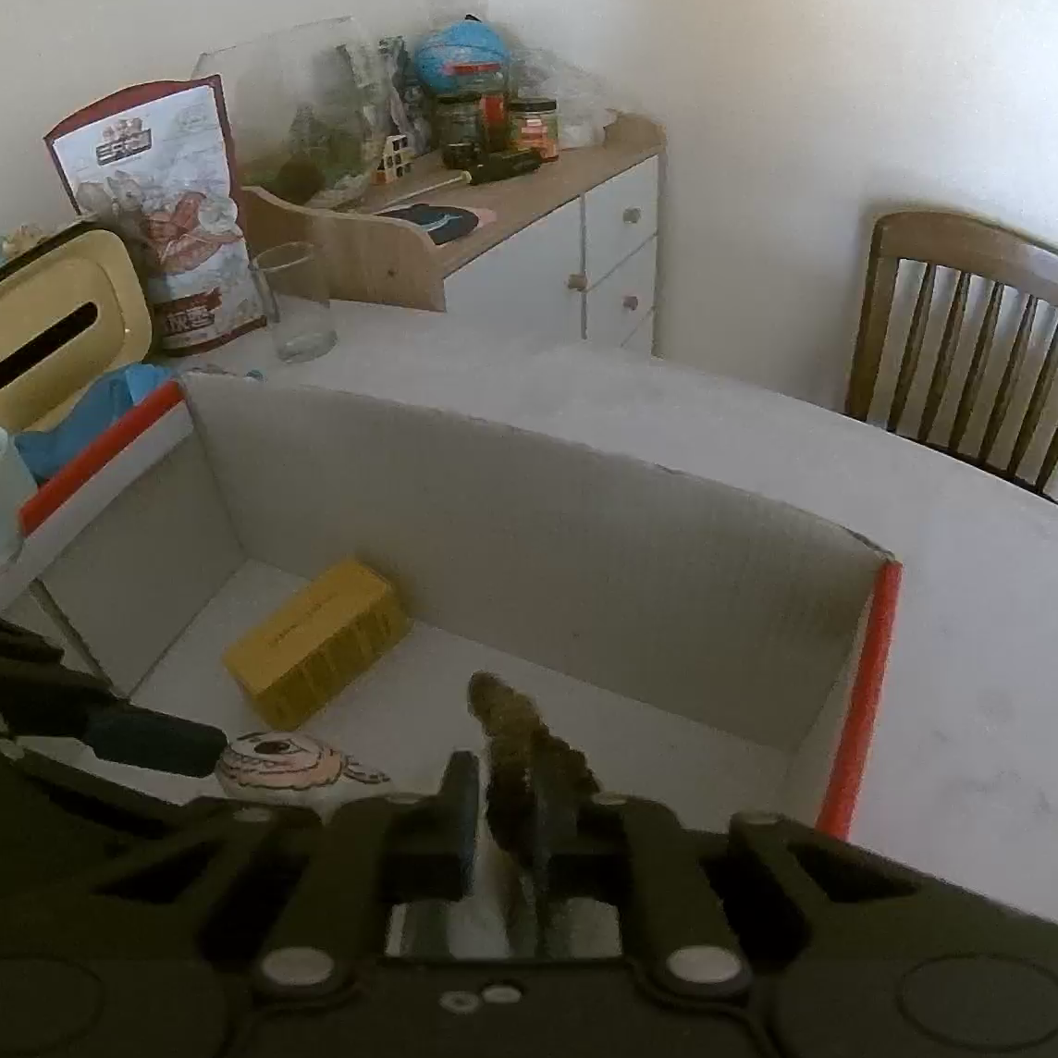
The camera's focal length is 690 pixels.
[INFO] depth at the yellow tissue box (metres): 0.258
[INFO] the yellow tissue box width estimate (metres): 0.040
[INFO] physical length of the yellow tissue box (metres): 0.070
